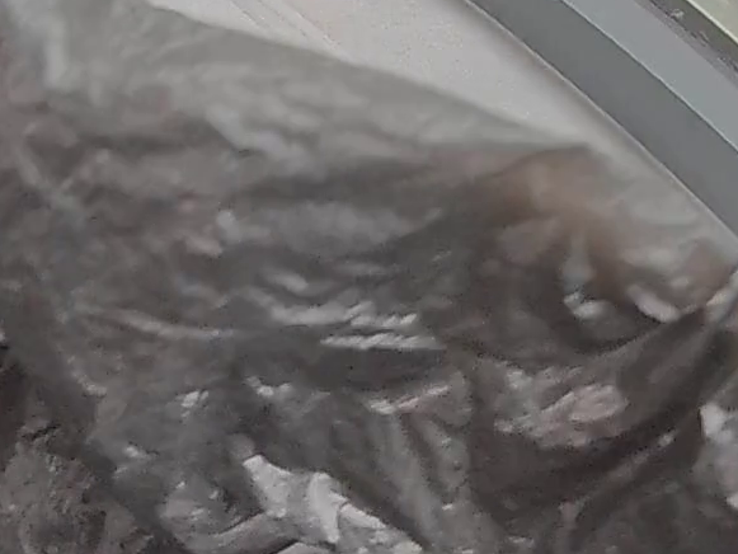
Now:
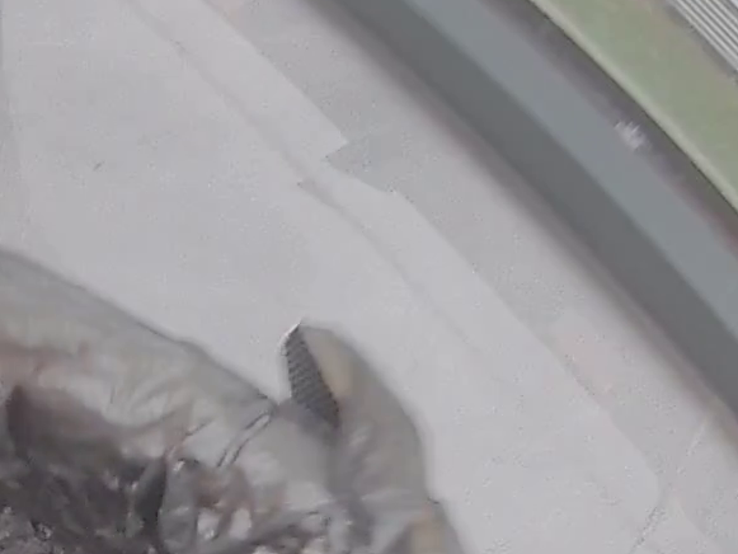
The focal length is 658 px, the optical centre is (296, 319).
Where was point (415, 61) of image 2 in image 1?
[546, 49]
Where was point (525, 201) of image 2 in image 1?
[670, 190]
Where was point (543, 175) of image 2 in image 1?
[687, 163]
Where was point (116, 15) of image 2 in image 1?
[236, 10]
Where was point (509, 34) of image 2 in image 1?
[641, 19]
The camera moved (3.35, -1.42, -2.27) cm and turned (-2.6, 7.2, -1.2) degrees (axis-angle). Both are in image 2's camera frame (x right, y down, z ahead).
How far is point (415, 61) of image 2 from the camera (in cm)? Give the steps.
In image 1: (546, 49)
Lens distortion: too large to triangulate
Estimated depth ≈ 40.6 cm
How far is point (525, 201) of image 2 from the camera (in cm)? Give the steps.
In image 1: (670, 190)
Lens distortion: too large to triangulate
Estimated depth ≈ 39.6 cm
